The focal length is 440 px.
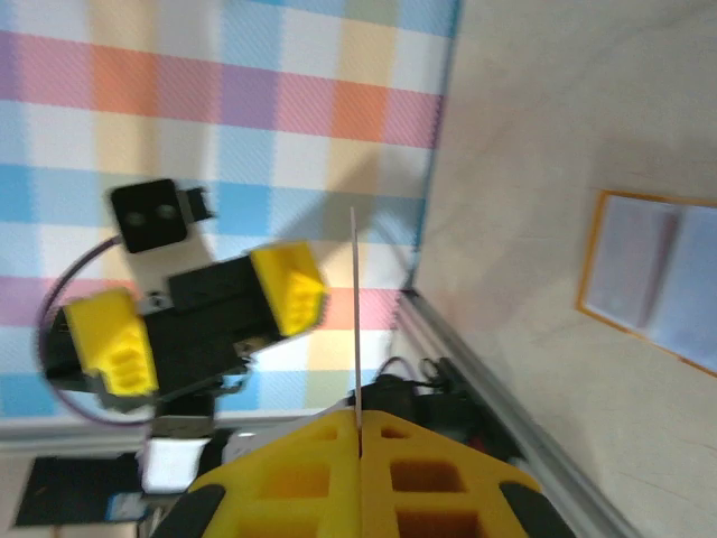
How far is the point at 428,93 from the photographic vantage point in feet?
2.403

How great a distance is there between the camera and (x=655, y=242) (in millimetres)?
315

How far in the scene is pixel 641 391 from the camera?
322mm

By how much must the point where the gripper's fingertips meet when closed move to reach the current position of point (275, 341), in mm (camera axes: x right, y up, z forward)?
(-51, -10, 186)

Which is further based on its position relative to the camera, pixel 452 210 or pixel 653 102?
pixel 452 210

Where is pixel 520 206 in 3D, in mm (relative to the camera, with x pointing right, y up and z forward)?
(181, 69, 476)

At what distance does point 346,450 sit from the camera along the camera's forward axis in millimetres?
73

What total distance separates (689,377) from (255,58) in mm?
654

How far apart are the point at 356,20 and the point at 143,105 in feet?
1.139

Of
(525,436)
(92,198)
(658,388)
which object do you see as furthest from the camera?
(92,198)

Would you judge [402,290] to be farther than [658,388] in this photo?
Yes

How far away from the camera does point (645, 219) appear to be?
324 mm

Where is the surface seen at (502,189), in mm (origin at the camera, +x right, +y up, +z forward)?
(174, 94, 512)

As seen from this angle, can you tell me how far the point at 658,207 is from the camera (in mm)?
315

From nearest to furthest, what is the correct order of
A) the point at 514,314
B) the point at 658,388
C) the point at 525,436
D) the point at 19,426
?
the point at 658,388 < the point at 525,436 < the point at 514,314 < the point at 19,426

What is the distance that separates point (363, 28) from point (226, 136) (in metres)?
0.271

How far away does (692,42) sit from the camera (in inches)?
11.68

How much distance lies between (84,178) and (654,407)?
2.465 ft

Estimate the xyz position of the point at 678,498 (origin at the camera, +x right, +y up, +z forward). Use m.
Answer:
(0.217, -0.152, 0.292)

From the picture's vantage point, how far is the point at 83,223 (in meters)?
0.680

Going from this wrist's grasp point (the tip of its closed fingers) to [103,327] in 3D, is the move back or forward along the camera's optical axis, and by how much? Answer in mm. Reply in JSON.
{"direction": "forward", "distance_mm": 96}

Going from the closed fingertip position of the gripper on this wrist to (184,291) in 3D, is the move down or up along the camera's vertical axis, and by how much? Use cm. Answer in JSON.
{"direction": "up", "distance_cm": 2.2}

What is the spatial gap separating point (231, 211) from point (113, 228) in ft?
0.603

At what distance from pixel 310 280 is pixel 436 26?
63.4 centimetres

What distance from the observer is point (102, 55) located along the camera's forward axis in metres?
0.616

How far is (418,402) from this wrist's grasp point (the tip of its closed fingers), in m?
0.460

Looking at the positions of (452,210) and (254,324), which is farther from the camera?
(452,210)
